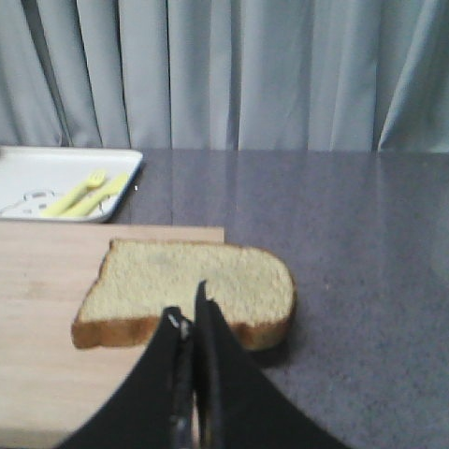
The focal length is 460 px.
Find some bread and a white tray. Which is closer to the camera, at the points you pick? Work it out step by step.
Bread: at (145, 276), depth ≈ 33.2 cm
White tray: at (12, 186), depth ≈ 60.4 cm
Depths: 33.2 < 60.4
Answer: bread
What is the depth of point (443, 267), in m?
0.409
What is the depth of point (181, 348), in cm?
9.0
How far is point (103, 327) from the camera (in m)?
0.283
